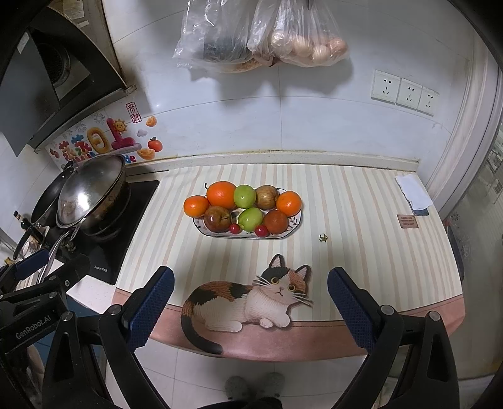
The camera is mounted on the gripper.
Out of the green apple seen at (252,216) and the printed cat, closest to the camera is the printed cat.
The width across the green apple seen at (252,216) works out to 6 centimetres.
A grasp on the orange seen at (289,202) requires a jaw opening of about 6 centimetres.
The depth of the plate is 46 centimetres.
